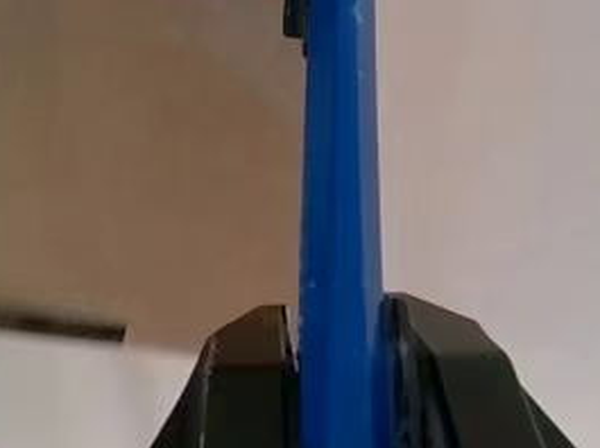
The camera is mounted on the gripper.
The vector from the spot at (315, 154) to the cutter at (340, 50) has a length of 1 cm.
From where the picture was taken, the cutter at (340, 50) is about 9 cm away.
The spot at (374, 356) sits 7 cm from the camera.
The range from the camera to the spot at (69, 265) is 15 cm.
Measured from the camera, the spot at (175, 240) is 14 cm away.
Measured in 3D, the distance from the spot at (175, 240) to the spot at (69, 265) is 2 cm.
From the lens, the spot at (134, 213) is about 14 cm away.
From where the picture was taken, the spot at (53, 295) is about 15 cm away.
